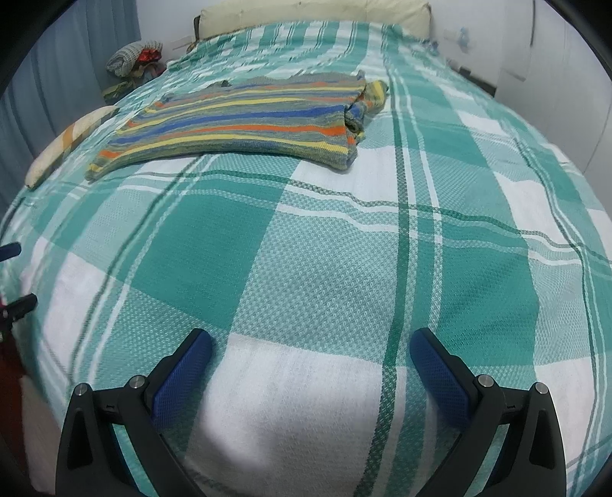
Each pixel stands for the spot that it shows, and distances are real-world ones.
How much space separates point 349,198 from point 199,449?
0.16 metres

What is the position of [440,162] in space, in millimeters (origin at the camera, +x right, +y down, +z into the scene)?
(115, -87, 174)

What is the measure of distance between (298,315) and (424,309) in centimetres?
5.9

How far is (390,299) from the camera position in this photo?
106 mm

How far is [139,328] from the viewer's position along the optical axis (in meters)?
0.10

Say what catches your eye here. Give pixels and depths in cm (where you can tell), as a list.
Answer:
- bed (325, 260): 11.8 cm
- pillow (64, 141)
- striped sweater (249, 118): 20.9 cm
- cream headboard cushion (306, 15)

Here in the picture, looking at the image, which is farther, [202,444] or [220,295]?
[220,295]

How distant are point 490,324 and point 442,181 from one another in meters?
0.11

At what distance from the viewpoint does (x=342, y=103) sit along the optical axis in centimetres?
21.5

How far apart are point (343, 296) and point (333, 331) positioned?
17 millimetres

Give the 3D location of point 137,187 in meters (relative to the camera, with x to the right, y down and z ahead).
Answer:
(-0.155, -0.068, 0.169)

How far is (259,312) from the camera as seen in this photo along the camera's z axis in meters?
0.10

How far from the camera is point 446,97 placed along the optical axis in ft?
0.98

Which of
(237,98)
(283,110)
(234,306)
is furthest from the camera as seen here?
(237,98)

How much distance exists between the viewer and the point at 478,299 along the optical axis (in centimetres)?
10.3

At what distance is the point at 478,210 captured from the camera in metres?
0.14

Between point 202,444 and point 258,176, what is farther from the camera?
point 258,176

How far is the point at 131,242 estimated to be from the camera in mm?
132
